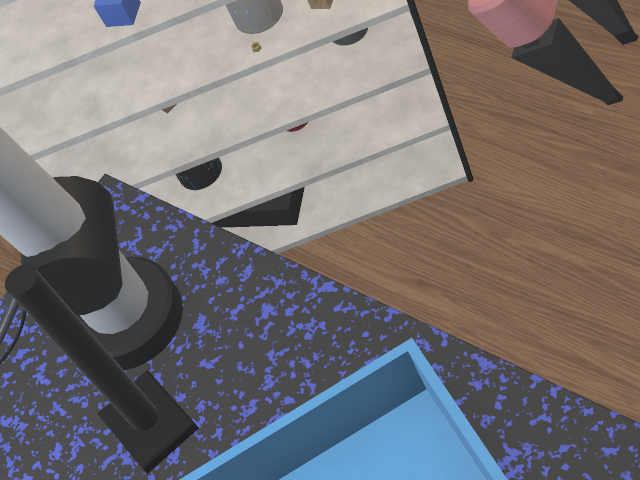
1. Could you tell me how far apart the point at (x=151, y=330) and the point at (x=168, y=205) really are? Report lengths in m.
0.18 meters.
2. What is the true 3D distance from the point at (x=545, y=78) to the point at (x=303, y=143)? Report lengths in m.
0.44 meters.
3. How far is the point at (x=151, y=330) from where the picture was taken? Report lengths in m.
1.26 meters.
